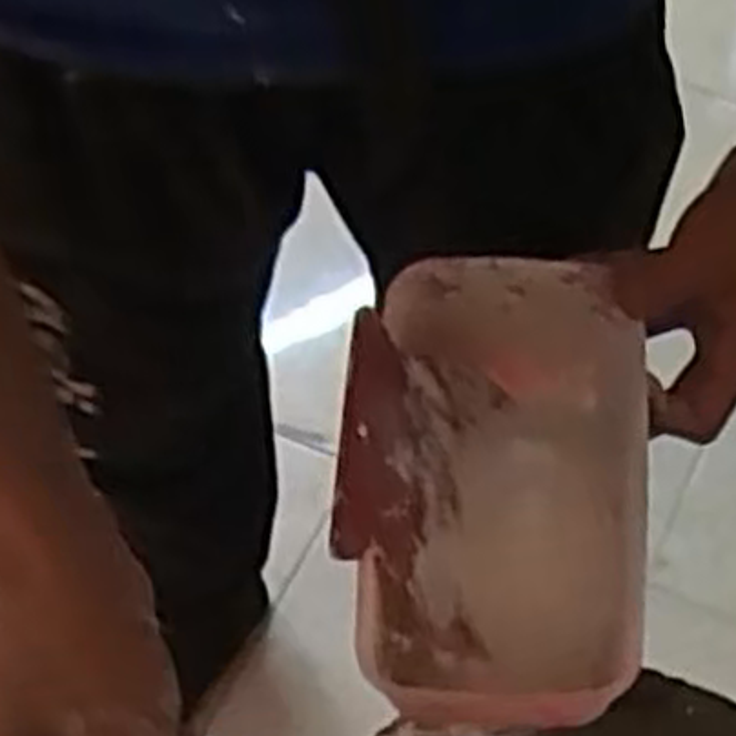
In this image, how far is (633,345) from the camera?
539 mm

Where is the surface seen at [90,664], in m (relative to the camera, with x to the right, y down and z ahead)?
(-0.078, 0.085, 0.381)

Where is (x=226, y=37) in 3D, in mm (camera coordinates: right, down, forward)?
(-53, -127, 536)

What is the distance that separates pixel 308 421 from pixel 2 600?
0.953 m

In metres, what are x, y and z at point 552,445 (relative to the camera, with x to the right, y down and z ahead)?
(0.079, 0.033, 0.557)

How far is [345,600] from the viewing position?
124.1 centimetres

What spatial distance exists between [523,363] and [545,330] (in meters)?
0.019

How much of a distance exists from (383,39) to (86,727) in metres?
0.294

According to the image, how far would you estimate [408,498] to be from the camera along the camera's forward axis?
53.0 cm

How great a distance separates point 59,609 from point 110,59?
25.0 centimetres

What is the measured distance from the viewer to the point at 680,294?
54.5cm

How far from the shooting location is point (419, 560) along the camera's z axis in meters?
0.527

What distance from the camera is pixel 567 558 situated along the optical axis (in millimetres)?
547

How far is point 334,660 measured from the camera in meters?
1.218

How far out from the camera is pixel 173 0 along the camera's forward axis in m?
0.525

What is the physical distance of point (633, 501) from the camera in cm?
51.0
